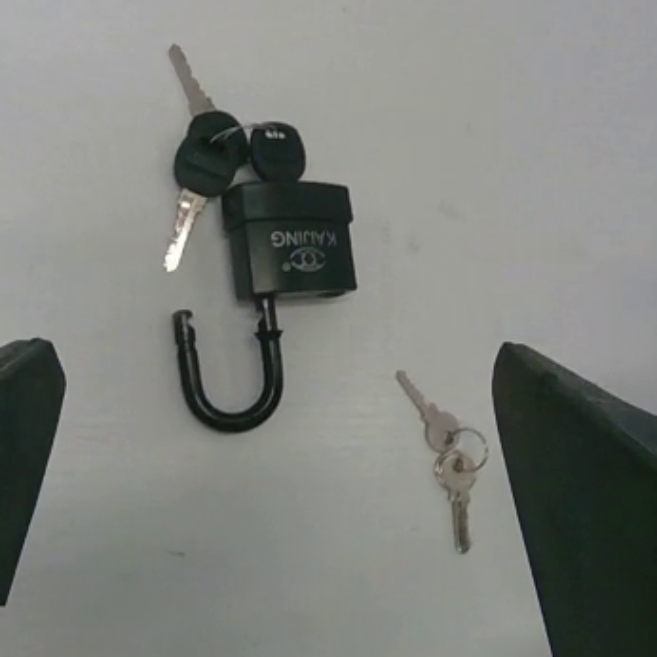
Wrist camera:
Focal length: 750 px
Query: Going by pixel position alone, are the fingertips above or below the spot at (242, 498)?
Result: above
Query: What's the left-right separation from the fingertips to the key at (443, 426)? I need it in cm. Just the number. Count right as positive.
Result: 7.2
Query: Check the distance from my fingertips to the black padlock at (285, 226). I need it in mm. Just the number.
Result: 164
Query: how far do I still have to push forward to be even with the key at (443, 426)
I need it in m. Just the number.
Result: 0.082
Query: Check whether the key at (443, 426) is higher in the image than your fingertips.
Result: no
